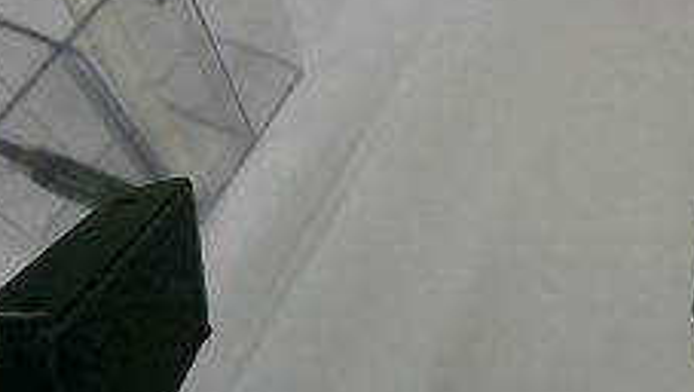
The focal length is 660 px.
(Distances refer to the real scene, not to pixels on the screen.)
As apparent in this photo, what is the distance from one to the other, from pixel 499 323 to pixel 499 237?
0.110 ft

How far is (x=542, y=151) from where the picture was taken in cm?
25.8

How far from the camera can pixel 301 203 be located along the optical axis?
10.35 inches

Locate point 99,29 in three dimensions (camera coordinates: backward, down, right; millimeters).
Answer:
(-184, -44, -65)

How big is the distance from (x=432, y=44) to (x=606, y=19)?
7.7 cm

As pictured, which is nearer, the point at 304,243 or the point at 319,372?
the point at 319,372

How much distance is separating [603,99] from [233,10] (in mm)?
148

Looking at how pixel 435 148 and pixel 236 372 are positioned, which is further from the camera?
pixel 435 148

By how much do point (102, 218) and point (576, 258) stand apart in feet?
0.60

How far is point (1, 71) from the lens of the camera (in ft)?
0.73

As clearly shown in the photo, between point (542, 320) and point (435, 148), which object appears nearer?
point (542, 320)

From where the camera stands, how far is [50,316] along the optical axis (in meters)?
0.07

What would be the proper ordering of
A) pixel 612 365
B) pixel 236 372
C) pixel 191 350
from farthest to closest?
pixel 236 372, pixel 612 365, pixel 191 350

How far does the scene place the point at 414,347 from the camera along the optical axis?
224 mm

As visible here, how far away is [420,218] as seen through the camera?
0.25 metres

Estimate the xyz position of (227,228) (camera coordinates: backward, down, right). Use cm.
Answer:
(-26.2, 1.3, -4.6)

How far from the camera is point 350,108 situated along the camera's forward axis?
0.930 ft

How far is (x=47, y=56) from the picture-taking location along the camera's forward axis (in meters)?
0.19

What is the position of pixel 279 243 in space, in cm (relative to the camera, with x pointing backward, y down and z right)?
(-25.5, 1.8, -2.5)

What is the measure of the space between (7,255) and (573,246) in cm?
21.8

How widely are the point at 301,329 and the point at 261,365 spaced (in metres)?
0.02

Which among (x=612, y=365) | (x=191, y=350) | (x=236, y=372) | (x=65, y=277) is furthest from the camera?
(x=236, y=372)

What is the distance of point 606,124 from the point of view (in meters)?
0.26
